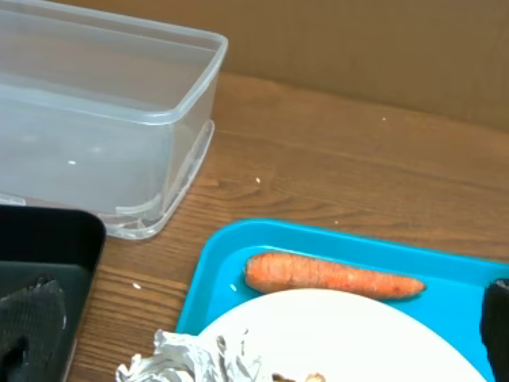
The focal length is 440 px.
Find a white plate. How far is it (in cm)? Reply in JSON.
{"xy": [331, 333], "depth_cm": 27.0}
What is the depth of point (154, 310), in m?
0.276
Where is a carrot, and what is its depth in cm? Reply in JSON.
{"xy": [280, 272], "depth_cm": 28.5}
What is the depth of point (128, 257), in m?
0.309
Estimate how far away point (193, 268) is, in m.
0.310
